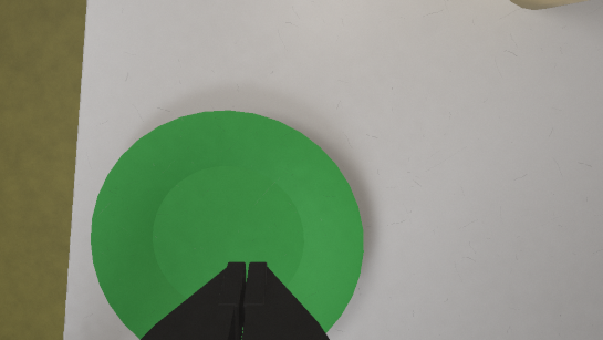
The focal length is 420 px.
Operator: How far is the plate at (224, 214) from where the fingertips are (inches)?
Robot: Around 8.7 in, I'd say.
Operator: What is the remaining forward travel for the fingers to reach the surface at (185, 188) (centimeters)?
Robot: Close to 21.2 cm.
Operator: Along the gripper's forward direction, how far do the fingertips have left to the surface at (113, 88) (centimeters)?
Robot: I'd say 21.3 cm.
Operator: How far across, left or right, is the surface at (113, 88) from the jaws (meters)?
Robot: It's 0.127 m to the left.
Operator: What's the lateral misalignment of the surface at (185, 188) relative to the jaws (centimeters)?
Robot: Roughly 6.8 cm to the left.
